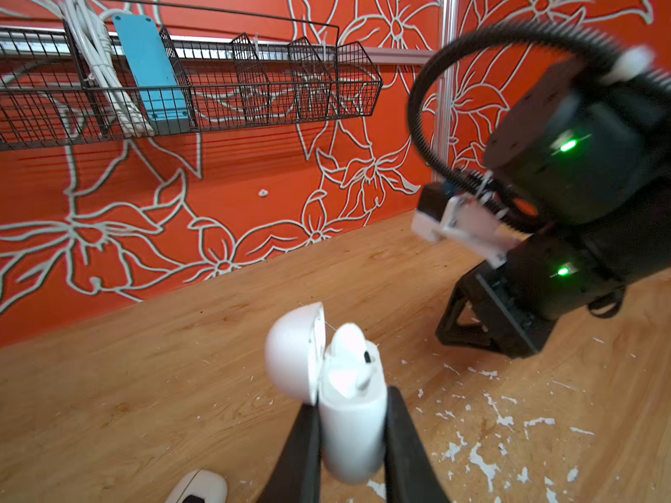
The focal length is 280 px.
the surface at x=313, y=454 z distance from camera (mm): 68
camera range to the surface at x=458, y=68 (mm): 770
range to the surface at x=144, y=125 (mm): 376
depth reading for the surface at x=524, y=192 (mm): 155
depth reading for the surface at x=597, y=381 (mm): 305
